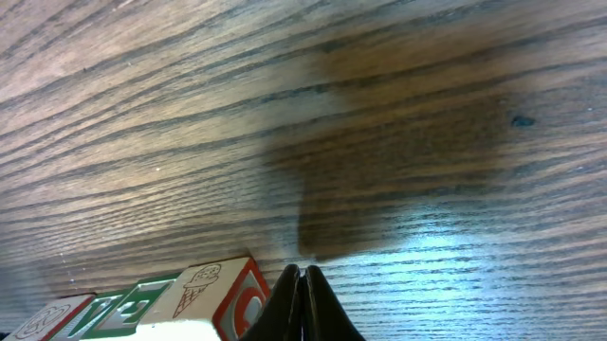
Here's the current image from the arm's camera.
Question: What is the Euclidean distance between the surface at (x=219, y=234) and the surface at (x=254, y=15), in cm?
Answer: 7.3

Question: What's the distance from my viewpoint to the surface at (x=254, y=15), in cm?
Answer: 7.9

Question: please estimate depth for the surface at (x=486, y=14)
In cm, please.
Answer: 6.7

Question: Hey, which is nearer the camera, the surface at (x=600, y=110) or the surface at (x=345, y=265)?
Answer: surface at (x=600, y=110)

